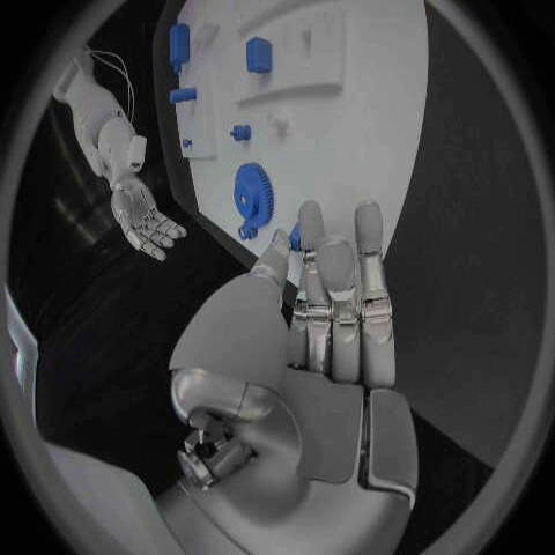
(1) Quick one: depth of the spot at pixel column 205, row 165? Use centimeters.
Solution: 23.1
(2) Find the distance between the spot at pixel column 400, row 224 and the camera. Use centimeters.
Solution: 9.3
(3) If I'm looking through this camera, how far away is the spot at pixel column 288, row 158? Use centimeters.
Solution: 12.6
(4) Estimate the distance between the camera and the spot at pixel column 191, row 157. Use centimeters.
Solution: 26.3
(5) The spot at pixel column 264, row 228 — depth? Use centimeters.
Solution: 19.1
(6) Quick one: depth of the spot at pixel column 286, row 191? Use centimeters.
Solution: 14.5
